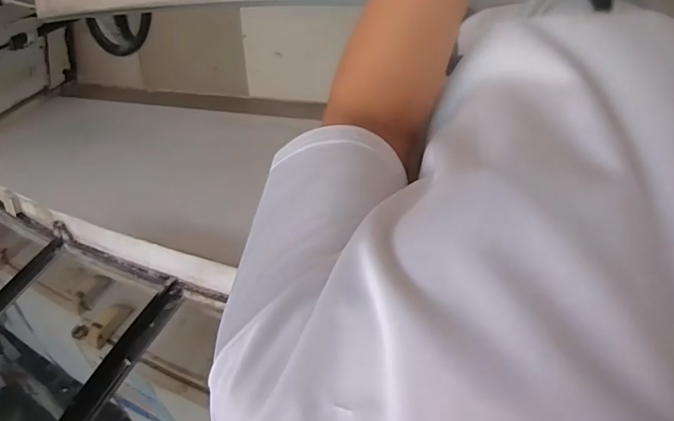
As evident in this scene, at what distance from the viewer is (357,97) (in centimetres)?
37.0

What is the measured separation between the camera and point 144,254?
1.081m

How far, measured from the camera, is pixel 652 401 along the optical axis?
0.466ft

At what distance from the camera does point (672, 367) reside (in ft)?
0.487

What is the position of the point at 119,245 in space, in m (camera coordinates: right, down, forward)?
(-0.558, 0.102, 1.132)

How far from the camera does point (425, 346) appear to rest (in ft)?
0.604

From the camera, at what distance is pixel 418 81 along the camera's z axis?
0.356m

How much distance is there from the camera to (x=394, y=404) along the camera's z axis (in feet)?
0.605

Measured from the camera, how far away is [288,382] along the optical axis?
207 mm

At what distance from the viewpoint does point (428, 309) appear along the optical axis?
0.628 feet
